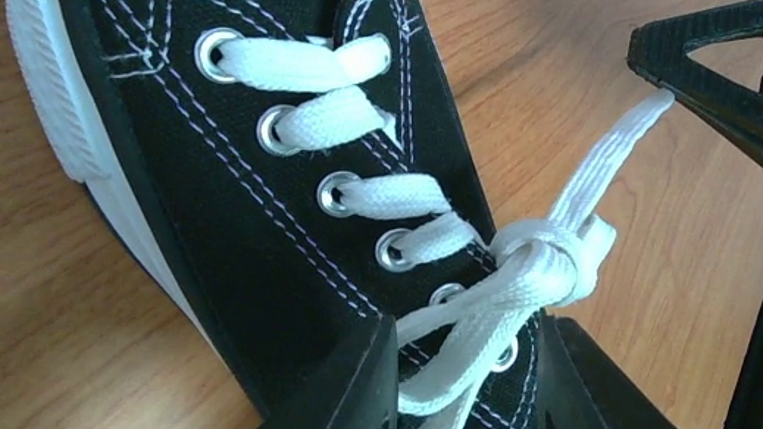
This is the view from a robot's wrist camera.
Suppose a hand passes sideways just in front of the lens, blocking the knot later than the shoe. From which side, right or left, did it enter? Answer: Left.
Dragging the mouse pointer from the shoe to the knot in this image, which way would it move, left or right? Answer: Right.
